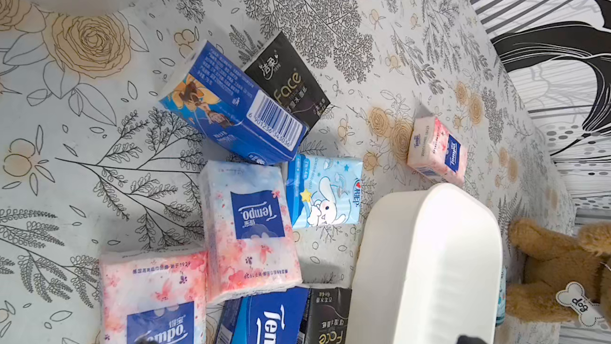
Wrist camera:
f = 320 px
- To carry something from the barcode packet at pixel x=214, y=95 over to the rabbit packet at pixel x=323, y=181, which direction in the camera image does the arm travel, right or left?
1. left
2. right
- 2. right
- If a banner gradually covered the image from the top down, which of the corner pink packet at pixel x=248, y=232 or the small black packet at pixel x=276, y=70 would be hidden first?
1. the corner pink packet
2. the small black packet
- 2. the small black packet
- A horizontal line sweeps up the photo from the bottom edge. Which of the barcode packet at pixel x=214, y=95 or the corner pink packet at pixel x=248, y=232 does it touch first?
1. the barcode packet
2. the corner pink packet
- 2. the corner pink packet
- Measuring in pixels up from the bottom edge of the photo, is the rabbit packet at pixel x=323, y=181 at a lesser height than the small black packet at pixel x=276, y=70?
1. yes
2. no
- 1. yes
